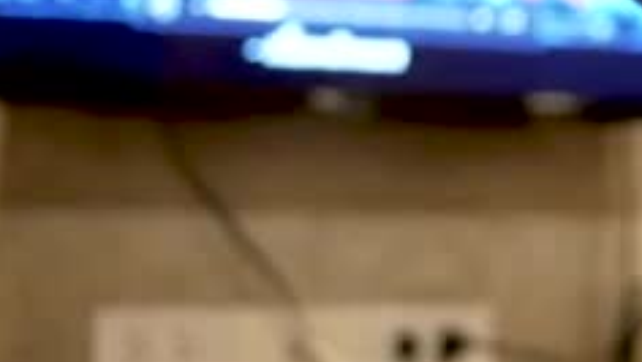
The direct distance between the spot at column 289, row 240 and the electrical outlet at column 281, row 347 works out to 0.3 ft.
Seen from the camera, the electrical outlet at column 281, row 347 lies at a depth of 7.6 ft.
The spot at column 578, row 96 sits 7.7 ft from the camera.
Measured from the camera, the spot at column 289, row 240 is 7.6 ft away.
